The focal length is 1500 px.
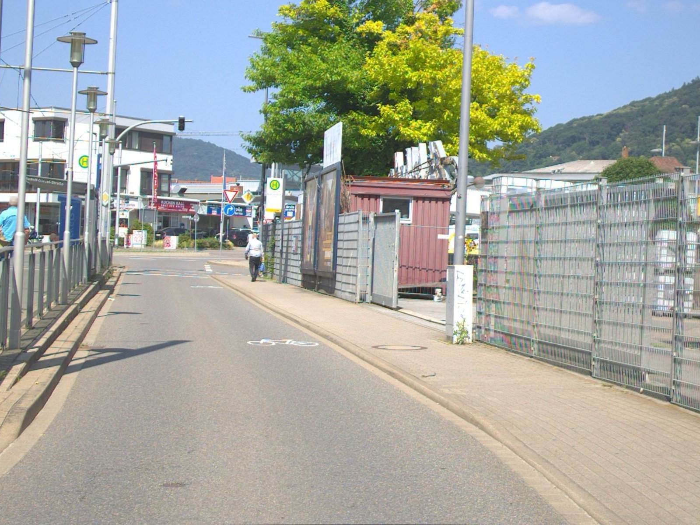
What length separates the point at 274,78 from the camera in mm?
54604

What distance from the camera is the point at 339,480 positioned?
9413 mm

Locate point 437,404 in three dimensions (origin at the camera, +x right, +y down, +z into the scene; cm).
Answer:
(81, 130, 1384)

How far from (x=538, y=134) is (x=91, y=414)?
42.4 meters

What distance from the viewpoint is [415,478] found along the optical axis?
31.3 ft

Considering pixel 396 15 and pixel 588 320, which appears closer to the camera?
pixel 588 320

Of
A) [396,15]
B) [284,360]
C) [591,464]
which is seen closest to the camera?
[591,464]

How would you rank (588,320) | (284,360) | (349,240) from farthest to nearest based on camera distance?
(349,240) > (284,360) > (588,320)

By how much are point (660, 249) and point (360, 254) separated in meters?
20.4

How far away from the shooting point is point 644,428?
1191cm

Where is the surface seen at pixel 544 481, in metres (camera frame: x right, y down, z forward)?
(1.23, 1.37, 9.46)

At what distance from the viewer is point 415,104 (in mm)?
50544

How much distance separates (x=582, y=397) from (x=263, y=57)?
133ft

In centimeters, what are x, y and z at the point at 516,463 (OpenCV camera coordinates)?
(115, 138, 1034)

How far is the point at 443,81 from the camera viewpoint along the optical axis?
50.2 metres

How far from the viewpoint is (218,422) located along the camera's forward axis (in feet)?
39.1

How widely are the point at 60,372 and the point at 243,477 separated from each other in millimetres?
5604

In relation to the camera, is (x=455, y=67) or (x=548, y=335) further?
(x=455, y=67)

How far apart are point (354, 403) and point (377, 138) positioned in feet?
129

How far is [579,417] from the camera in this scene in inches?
498

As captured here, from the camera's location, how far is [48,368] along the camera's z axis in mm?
14968

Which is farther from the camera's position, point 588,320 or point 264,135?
point 264,135

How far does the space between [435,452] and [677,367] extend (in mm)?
3745
